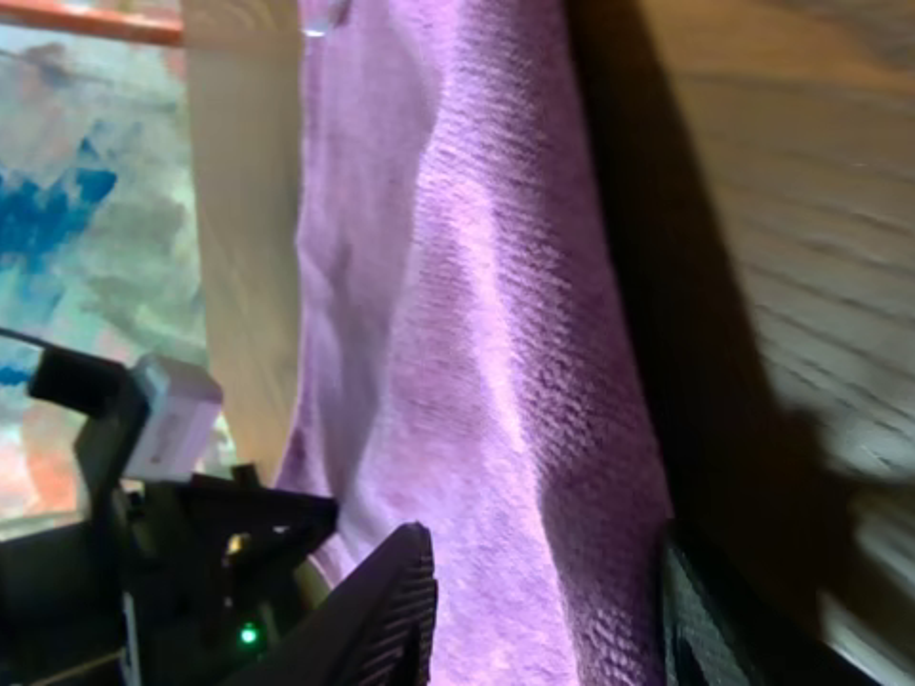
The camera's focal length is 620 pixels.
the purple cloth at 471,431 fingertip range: 0.069 m
